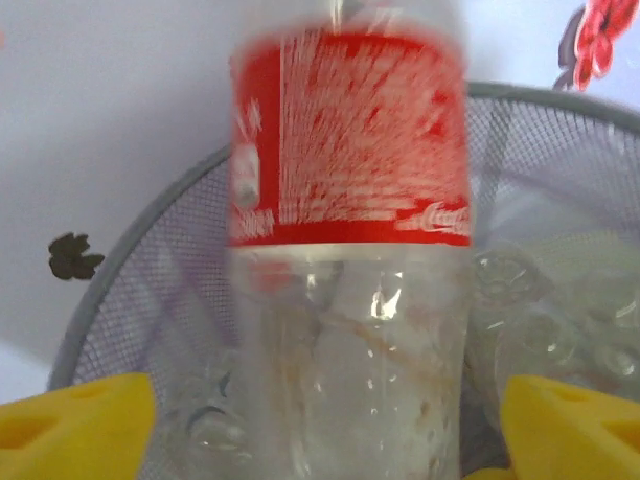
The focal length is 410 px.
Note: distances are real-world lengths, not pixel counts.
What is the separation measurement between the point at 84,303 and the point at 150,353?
3.9 centimetres

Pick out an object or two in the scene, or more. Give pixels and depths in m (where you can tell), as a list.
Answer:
- bin [573, 100]: 0.187 m
- clear plastic bottle [349, 199]

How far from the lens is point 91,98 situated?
0.21m

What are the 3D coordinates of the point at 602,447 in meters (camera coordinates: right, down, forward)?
(0.045, 0.033, 0.065)

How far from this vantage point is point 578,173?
19.6 centimetres

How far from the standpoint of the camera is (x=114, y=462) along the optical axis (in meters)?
0.09

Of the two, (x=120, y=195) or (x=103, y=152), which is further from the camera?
(x=120, y=195)

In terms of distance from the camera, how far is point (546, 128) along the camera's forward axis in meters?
0.20

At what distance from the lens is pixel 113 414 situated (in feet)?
0.27

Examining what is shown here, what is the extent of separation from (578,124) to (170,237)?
0.657ft

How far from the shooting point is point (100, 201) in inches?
9.95

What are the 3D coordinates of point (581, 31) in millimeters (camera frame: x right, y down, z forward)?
(220, -175, 341)

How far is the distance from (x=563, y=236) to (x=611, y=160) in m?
0.05

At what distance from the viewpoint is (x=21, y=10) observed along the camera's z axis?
0.18m

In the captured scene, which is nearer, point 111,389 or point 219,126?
point 111,389

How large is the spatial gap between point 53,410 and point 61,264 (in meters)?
0.23

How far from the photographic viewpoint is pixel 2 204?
0.751 feet

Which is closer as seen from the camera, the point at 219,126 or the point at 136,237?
the point at 136,237
